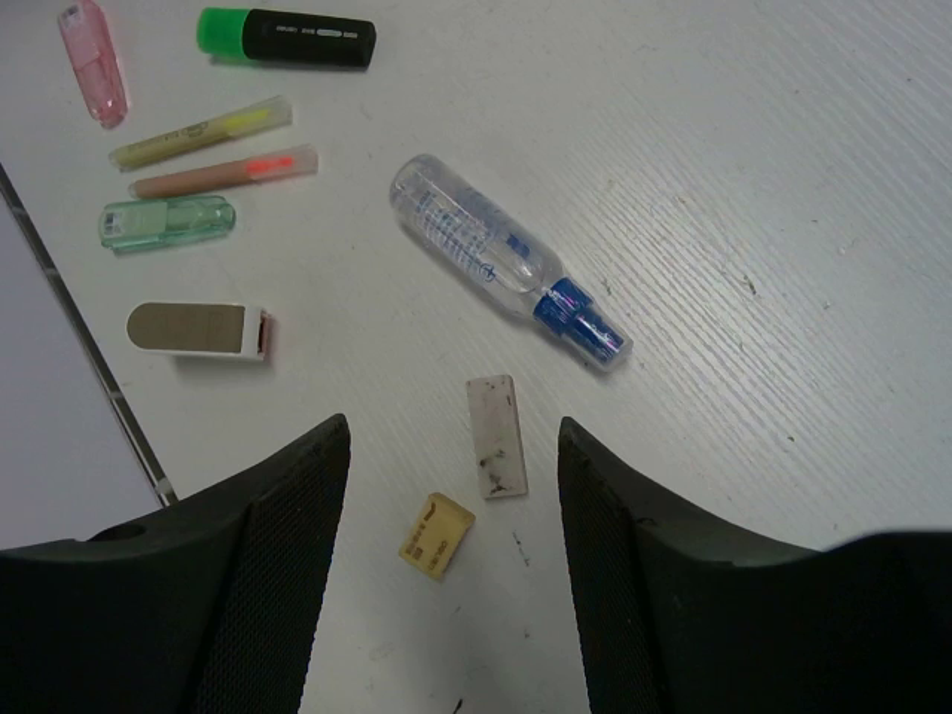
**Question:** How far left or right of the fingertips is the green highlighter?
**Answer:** Left: 189mm

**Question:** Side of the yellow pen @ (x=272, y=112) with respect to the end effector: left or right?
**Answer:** Left

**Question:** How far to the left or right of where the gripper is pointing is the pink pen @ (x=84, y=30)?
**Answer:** Left: 239mm

